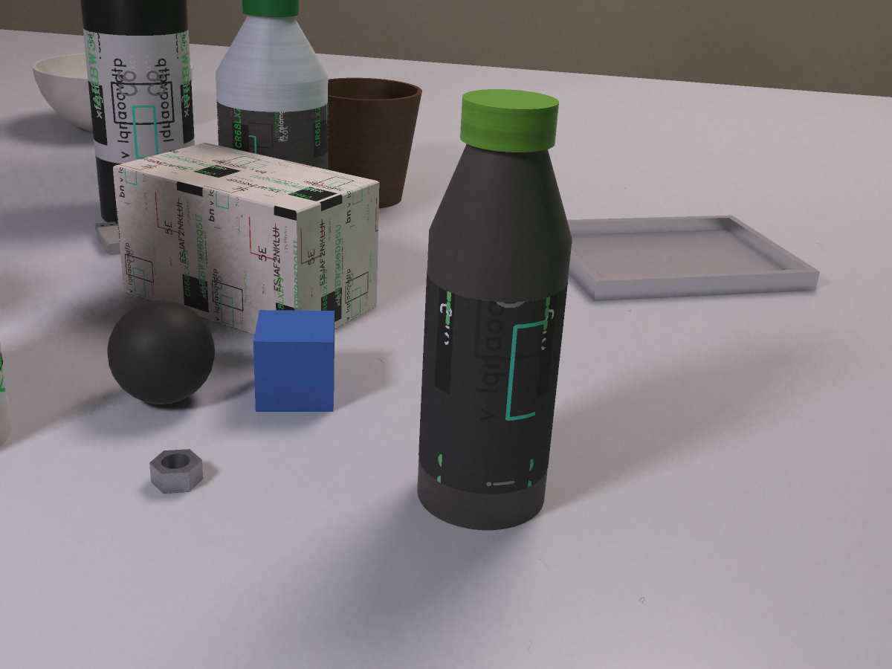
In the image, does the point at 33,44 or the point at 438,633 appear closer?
the point at 438,633

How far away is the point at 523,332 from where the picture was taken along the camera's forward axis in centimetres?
32.1

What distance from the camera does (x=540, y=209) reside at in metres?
0.311

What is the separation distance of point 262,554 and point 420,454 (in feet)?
0.214

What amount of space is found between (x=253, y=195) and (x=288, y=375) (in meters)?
0.099

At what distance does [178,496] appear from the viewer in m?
0.360

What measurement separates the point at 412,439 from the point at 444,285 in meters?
0.102

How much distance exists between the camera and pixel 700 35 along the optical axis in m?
2.682

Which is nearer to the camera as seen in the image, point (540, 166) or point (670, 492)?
point (540, 166)

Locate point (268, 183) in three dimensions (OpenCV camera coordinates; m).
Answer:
(-0.085, -0.072, 0.482)

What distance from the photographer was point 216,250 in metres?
0.480

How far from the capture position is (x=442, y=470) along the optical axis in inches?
13.64

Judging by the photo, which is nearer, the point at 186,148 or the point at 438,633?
the point at 438,633

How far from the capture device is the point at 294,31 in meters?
0.539

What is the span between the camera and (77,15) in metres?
2.879

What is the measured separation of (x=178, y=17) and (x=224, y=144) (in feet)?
0.304

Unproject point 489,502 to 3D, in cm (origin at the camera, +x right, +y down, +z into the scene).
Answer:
(1.5, 5.8, 34.6)
